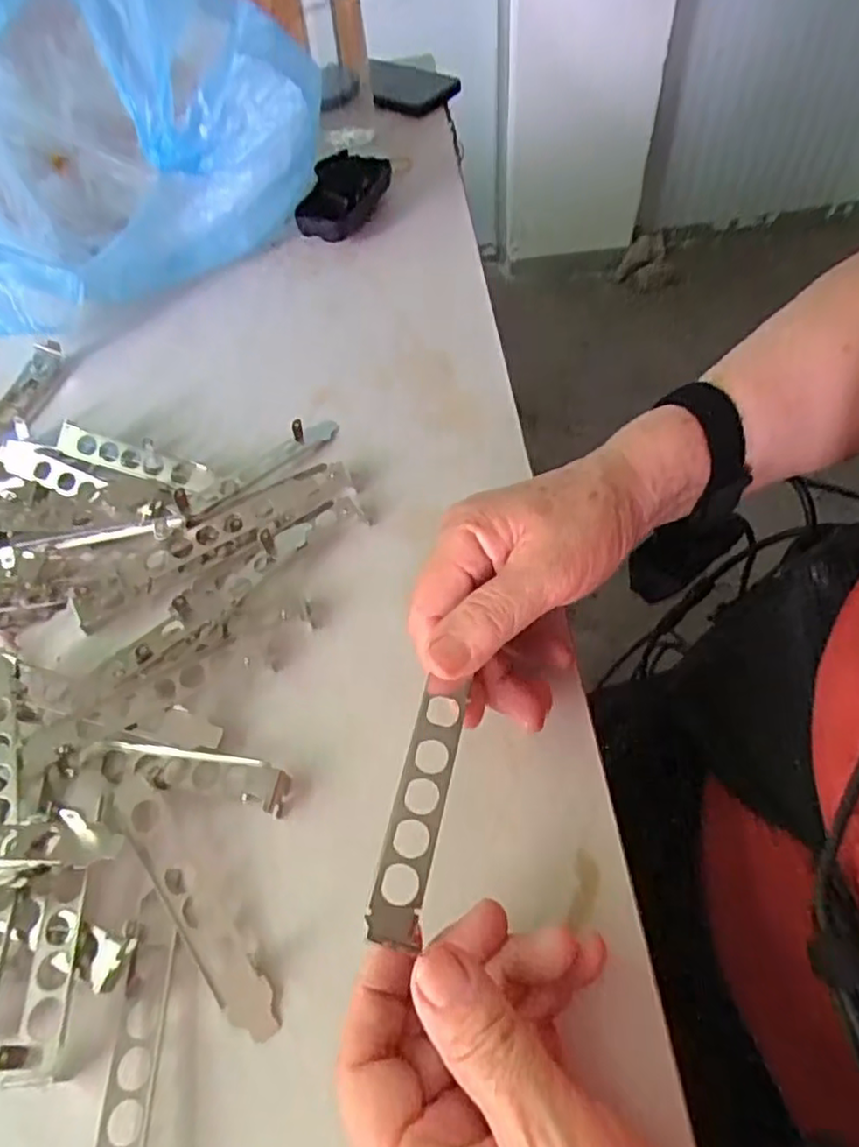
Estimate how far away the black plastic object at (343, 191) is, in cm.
57.7
